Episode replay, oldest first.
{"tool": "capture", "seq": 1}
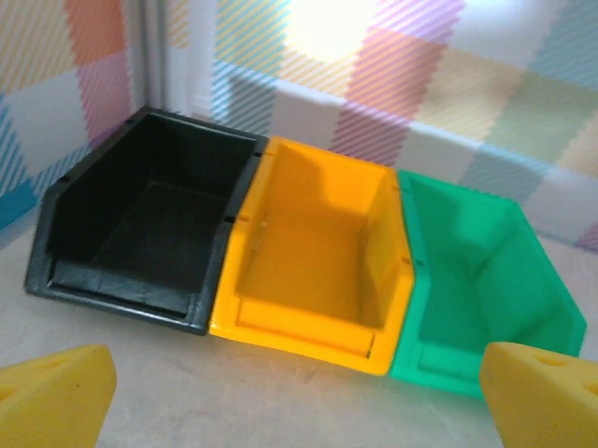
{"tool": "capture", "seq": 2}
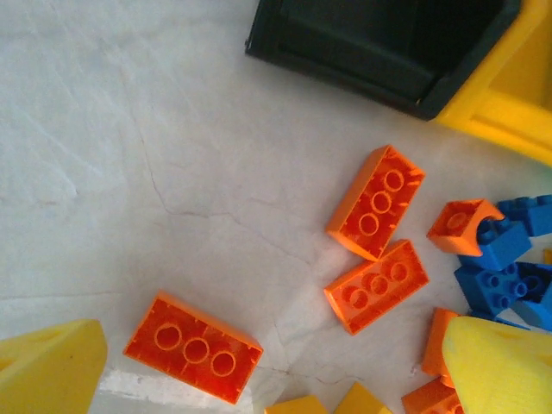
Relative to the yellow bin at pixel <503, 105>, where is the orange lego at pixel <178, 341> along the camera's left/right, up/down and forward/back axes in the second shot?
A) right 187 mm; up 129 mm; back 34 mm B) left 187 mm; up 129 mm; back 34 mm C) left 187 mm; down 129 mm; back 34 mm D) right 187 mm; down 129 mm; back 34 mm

C)

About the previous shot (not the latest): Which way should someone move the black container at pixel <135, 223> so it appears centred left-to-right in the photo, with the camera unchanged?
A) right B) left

A)

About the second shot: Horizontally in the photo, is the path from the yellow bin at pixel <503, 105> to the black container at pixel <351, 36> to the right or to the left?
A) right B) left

B)

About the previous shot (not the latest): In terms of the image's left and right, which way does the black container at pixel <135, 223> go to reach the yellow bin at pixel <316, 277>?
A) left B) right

B)

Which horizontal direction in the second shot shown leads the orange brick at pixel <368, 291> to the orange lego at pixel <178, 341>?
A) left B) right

A)

